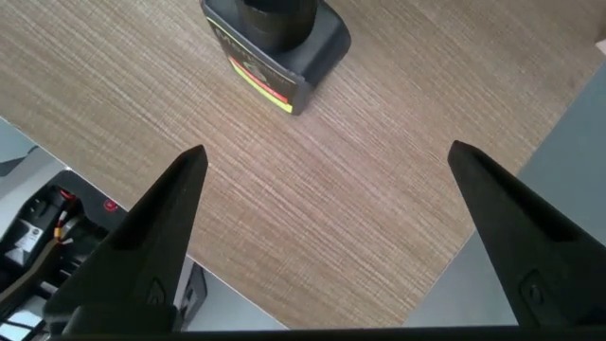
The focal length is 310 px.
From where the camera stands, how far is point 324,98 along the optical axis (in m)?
0.238

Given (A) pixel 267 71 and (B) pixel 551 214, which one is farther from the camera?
(A) pixel 267 71

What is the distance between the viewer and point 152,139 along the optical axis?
0.744 ft

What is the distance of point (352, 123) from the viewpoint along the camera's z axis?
24.1 centimetres

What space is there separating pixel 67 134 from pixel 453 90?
0.295 m

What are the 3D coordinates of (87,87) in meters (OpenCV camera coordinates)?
(-0.155, -0.058, 0.222)

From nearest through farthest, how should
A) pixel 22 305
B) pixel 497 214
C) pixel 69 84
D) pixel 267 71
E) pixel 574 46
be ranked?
pixel 497 214, pixel 267 71, pixel 69 84, pixel 574 46, pixel 22 305

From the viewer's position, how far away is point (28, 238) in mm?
735

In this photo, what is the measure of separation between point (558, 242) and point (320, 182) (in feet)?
0.566

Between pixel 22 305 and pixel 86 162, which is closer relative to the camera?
pixel 86 162

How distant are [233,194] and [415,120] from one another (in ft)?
0.503

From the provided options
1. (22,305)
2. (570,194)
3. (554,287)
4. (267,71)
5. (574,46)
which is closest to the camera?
(554,287)

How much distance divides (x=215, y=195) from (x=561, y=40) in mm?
313

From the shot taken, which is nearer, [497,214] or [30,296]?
[497,214]

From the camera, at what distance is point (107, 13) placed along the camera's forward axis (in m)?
0.222

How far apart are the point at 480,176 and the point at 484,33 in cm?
20.8

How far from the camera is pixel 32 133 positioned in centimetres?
21.9

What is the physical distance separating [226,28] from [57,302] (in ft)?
0.375

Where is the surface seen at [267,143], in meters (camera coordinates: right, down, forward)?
(-0.026, -0.019, 0.235)

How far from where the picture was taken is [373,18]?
241mm

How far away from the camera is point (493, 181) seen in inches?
3.74

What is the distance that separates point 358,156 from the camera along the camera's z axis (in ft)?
0.794

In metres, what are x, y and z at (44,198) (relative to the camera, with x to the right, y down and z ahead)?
(-0.614, 0.072, 0.732)
